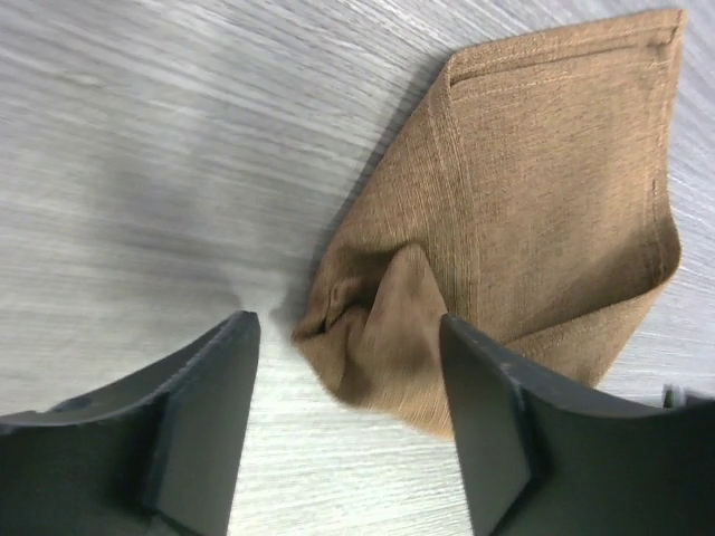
Weighing pixel (397,171) against pixel (457,300) for camera distance, the nearer is pixel (397,171).
From the lens, pixel (649,223) is about 27.3 cm away.
The depth of pixel (504,456) is 8.7 cm.
The distance from the camera to pixel (493,160) is 19.8 cm.
The depth at pixel (693,163) is 28.7 cm.
The actual distance between pixel (457,300) and pixel (649,223) is close to 16.4 cm.
In camera coordinates, pixel (570,152) has a depth of 22.3 cm.
